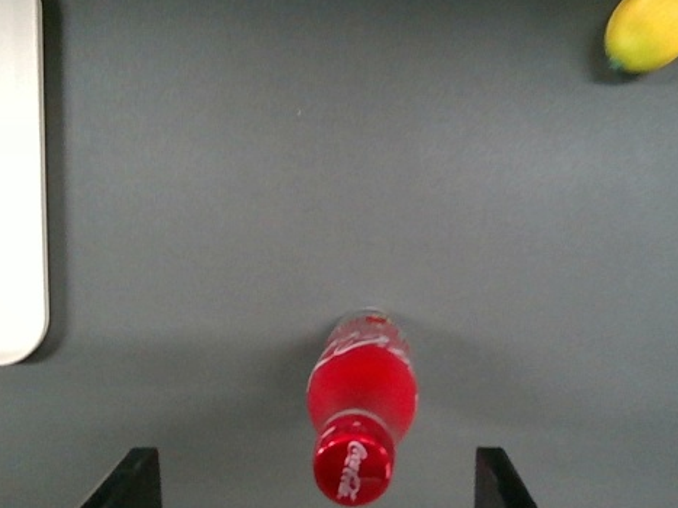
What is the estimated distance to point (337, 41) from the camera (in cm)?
35.8

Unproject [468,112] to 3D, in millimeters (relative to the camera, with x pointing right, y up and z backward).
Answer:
(82, 90, -356)

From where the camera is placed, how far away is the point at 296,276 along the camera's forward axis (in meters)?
0.368

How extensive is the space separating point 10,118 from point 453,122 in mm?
289

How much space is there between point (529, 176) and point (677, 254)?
10.8 cm

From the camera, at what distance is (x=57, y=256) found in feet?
1.234

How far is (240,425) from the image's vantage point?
37.6cm

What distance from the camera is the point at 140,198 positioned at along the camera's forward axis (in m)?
0.371

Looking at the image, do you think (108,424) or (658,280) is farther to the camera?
(108,424)

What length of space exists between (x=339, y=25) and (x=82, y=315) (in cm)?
25.6

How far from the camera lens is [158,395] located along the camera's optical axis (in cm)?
37.8

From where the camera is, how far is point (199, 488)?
38.0 centimetres

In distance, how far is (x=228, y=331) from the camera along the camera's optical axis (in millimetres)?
372

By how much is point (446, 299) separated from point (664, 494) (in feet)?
0.646

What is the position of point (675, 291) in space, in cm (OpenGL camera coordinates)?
(21.8, -2.4, -35.5)

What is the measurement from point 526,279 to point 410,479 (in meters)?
0.155

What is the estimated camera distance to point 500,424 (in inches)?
14.42

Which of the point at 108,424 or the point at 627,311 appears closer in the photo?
the point at 627,311

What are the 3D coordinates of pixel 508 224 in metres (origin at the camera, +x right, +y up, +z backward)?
(0.109, 0.019, -0.359)

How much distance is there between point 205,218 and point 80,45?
13.8cm
